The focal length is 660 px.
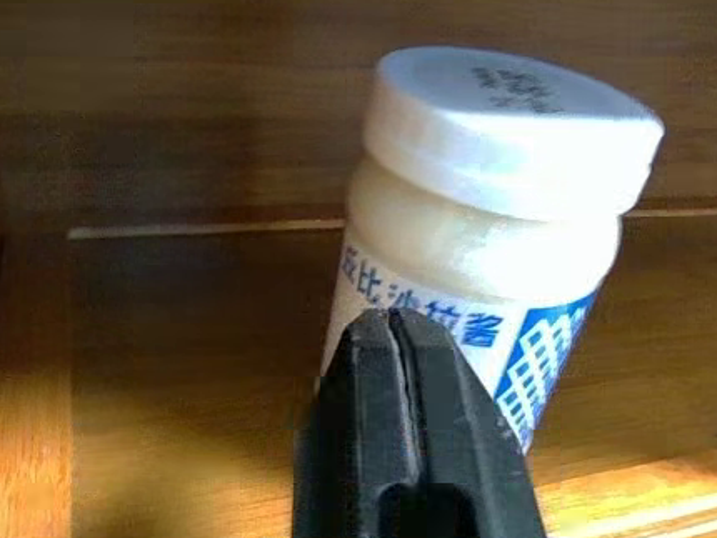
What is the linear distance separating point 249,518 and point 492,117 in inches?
4.48

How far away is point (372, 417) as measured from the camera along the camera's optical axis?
0.076 metres

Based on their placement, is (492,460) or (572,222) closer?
(492,460)

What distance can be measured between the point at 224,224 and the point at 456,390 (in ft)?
0.700

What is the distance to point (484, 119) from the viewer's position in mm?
117

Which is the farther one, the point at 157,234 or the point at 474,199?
the point at 157,234

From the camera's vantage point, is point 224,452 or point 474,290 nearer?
point 474,290

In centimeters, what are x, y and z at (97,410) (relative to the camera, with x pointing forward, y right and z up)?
(18.9, -7.6, -4.2)

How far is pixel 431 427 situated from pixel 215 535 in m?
0.104

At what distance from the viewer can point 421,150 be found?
0.122 meters

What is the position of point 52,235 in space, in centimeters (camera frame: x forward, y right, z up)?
(26.0, -12.2, 1.3)

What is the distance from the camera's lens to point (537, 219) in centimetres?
12.3

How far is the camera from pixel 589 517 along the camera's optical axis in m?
0.179

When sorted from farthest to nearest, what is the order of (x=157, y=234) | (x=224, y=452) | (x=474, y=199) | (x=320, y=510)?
(x=157, y=234) → (x=224, y=452) → (x=474, y=199) → (x=320, y=510)

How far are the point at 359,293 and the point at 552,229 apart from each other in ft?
0.148

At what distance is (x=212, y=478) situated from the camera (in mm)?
174

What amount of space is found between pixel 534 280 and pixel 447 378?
0.054 m

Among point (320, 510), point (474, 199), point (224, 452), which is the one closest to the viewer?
point (320, 510)

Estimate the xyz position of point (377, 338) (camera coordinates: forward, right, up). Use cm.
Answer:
(9.0, 0.3, -1.0)

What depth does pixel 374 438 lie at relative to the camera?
7.3 cm

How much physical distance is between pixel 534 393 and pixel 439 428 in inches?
3.56

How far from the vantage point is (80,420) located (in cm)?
18.5

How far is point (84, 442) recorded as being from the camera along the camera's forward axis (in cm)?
17.8
